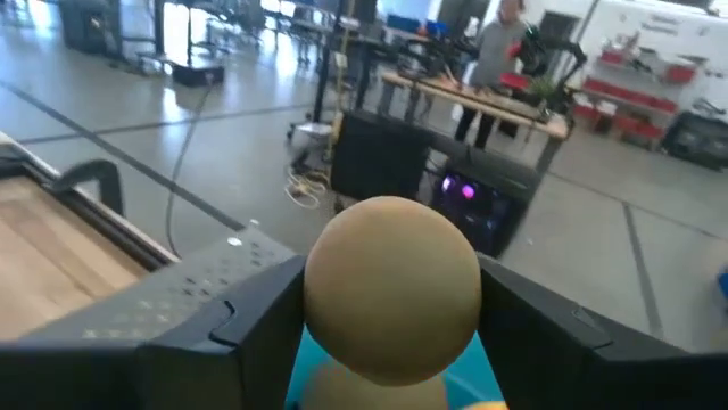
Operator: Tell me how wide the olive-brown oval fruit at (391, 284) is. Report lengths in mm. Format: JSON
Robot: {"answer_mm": 43}
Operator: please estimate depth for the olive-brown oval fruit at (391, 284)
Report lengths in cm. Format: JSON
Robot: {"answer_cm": 8.2}
